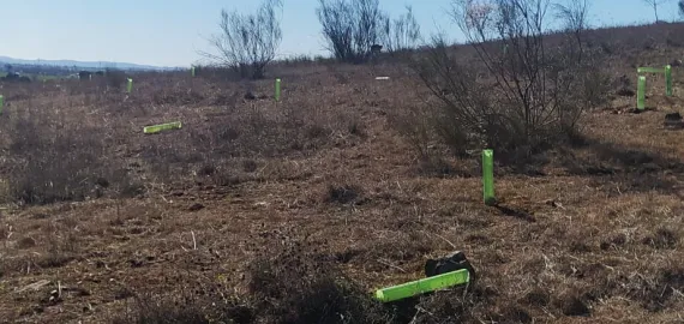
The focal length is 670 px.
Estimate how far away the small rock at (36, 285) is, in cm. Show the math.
Edges: (18, 292), (50, 281)
Real span ≈ 22.8 cm
Apparent span = √((50 - 18)² + (292 - 281)²) = 34 px
Distance = focal length × real span / apparent span = 670 × 22.8 / 34 = 449.3 cm
